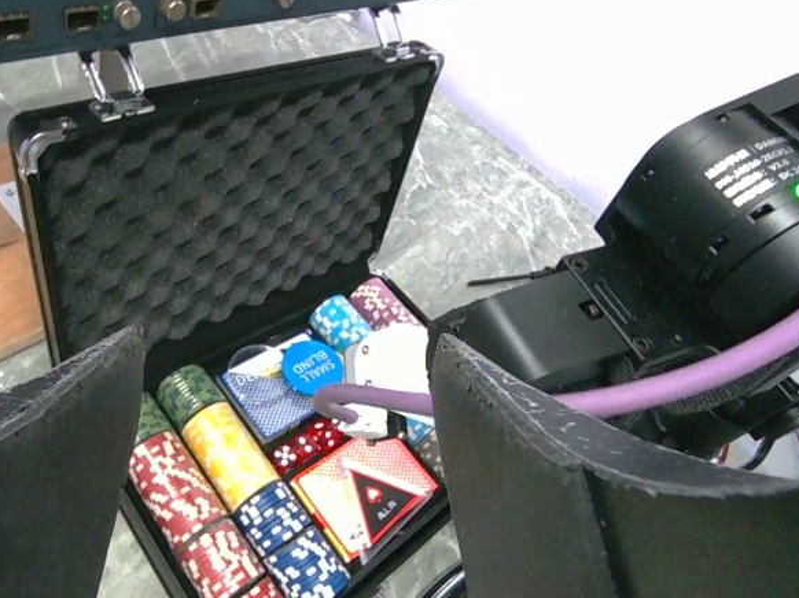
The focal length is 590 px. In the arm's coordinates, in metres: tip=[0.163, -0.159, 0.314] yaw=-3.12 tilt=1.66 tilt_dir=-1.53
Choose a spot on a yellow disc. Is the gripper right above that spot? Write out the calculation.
Yellow disc: pixel (231, 460)
Where the gripper would land: below the image
Offset right in the image ≈ 0.018 m
Offset up in the image ≈ 0.093 m
Image right, in the arm's axes = (cos(yaw), sin(yaw)) = (cos(-3.12), sin(-3.12)) = (-1.000, -0.022)
Image up, in the arm's axes = (-sin(yaw), cos(yaw)) = (0.022, -1.000)
Move = offset right · image right + offset up · image up = 0.018 · (-1.000, -0.022) + 0.093 · (0.022, -1.000) = (-0.016, -0.093) m
New position = tip + move = (0.163, -0.159) + (-0.016, -0.093) = (0.147, -0.252) m
Distance to move = √((-0.016)² + (-0.093)²) = 0.094 m
Lined up (within 0.02 m)? 0.094 ≥ 0.02, so no
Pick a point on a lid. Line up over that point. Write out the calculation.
Lid: pixel (210, 203)
Where the gripper would land: below the image
Offset right in the image ≈ -0.027 m
Offset up in the image ≈ 0.202 m
Image right, in the arm's axes = (cos(yaw), sin(yaw)) = (cos(-3.12), sin(-3.12)) = (-1.000, -0.022)
Image up, in the arm's axes = (-sin(yaw), cos(yaw)) = (0.022, -1.000)
Move = offset right · image right + offset up · image up = -0.027 · (-1.000, -0.022) + 0.202 · (0.022, -1.000) = (0.031, -0.201) m
New position = tip + move = (0.163, -0.159) + (0.031, -0.201) = (0.194, -0.360) m
Distance to move = √(0.031² + (-0.201)²) = 0.203 m
Lined up before moving (within 0.02 m)? 0.203 ≥ 0.02, so no
